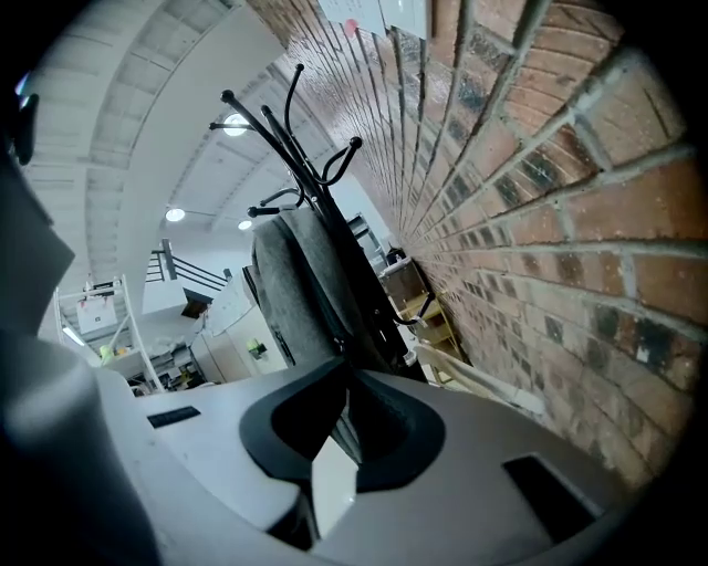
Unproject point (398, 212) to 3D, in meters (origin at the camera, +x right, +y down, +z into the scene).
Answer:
(0.370, -0.554, 1.254)

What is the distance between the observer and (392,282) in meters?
1.802

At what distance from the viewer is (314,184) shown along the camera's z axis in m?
0.299

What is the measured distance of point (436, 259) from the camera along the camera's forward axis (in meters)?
0.885

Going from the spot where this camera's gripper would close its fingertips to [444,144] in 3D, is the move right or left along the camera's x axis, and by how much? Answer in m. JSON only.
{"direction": "right", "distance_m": 0.181}

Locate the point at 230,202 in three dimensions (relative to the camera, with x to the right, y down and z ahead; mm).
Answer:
(-3719, -2412, 4140)

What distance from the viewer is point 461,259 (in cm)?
50.8

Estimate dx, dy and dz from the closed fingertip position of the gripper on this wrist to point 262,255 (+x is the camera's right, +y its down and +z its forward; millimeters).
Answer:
(-83, -79, 48)

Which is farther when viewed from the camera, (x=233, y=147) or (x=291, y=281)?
(x=233, y=147)

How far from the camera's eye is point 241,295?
4.965 feet

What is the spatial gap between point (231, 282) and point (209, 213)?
4458 mm

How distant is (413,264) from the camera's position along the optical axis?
1.763 meters

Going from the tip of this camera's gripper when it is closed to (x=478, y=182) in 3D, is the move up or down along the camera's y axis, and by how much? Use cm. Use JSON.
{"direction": "up", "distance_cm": 22.5}

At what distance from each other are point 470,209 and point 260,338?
6.186ft

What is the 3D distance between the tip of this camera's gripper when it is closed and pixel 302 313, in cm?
5.4

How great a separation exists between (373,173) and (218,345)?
9.295 feet

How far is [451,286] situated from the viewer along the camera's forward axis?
2.732ft

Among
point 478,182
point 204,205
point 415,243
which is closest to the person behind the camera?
point 478,182

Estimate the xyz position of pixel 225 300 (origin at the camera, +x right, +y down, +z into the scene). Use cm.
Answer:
(-146.0, 21.1, 163.4)

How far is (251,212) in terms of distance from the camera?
272mm

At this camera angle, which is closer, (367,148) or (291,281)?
(291,281)

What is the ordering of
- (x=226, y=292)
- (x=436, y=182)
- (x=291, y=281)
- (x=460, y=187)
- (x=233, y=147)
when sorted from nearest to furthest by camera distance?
(x=291, y=281) → (x=460, y=187) → (x=436, y=182) → (x=226, y=292) → (x=233, y=147)

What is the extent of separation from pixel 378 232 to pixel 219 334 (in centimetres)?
410.0

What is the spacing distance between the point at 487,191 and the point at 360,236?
462.1cm

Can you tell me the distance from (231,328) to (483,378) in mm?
2264

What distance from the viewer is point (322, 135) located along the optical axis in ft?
11.739

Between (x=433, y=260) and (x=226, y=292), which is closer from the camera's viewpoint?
(x=433, y=260)
